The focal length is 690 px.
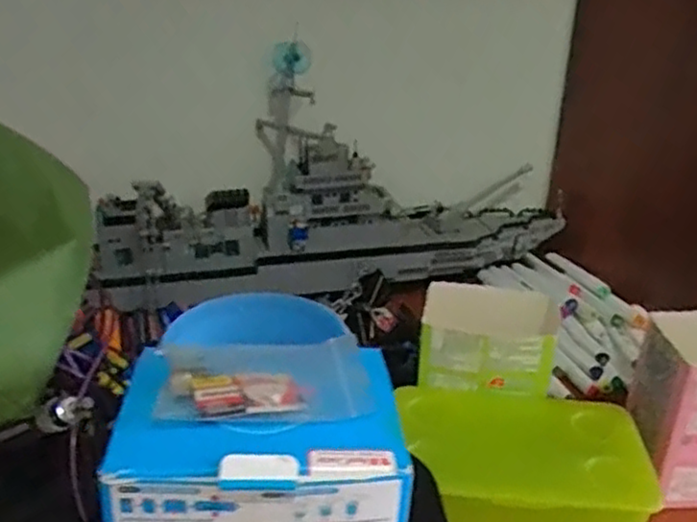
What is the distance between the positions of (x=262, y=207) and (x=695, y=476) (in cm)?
49.1

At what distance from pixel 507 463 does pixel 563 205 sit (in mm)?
512

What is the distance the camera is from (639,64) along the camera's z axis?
0.768m

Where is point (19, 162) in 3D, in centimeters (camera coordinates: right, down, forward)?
(-21.1, -6.3, 44.3)

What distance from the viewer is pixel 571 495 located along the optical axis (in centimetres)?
42.1

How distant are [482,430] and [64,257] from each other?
0.296m

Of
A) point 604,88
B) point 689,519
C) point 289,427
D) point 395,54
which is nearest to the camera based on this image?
point 289,427

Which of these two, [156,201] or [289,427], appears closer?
[289,427]

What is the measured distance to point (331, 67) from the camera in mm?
708

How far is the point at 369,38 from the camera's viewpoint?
0.711 m

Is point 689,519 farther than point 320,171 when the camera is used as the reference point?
No

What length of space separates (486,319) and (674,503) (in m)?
0.192

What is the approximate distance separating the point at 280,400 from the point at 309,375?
0.027 m

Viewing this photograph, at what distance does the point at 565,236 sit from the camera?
2.907ft

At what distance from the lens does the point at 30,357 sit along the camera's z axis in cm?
43.8

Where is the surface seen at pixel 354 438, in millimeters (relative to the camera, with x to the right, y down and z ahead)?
(3, 79, 309)

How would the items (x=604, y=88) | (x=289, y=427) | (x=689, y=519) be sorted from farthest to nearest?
(x=604, y=88)
(x=689, y=519)
(x=289, y=427)

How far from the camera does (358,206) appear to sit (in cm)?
77.9

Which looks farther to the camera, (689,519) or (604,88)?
(604,88)

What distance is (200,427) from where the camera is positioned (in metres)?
0.311

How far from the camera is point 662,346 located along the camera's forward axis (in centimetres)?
49.3

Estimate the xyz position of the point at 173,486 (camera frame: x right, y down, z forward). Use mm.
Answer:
(-73, 94, 287)

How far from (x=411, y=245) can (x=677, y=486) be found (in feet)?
1.242
